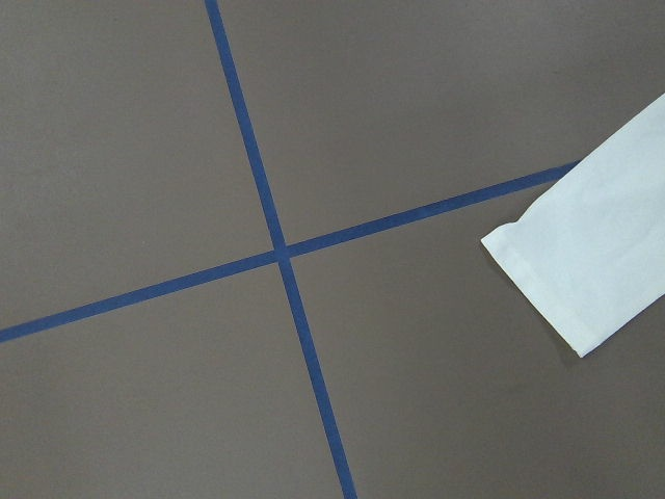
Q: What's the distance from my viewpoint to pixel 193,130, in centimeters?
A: Roughly 39.9 cm
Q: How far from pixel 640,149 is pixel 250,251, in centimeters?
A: Roughly 32.5 cm
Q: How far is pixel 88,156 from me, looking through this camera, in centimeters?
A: Roughly 40.0 cm
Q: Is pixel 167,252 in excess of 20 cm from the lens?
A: Yes
